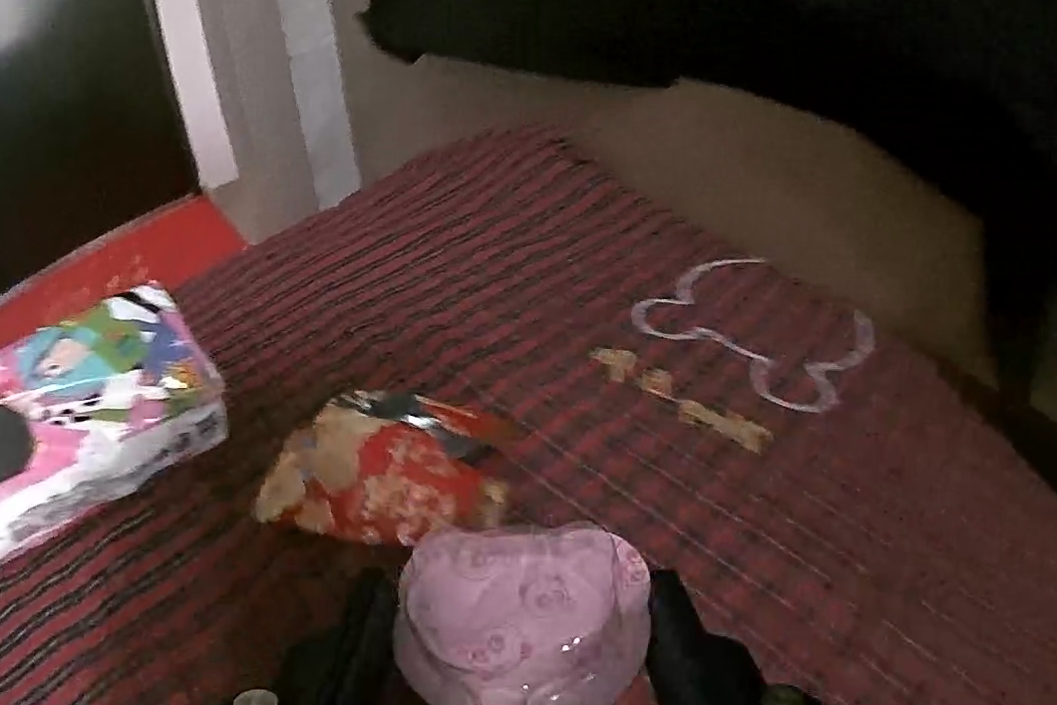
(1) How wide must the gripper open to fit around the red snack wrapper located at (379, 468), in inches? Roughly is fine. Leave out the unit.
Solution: 3
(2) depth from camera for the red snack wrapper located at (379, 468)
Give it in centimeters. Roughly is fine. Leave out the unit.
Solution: 22
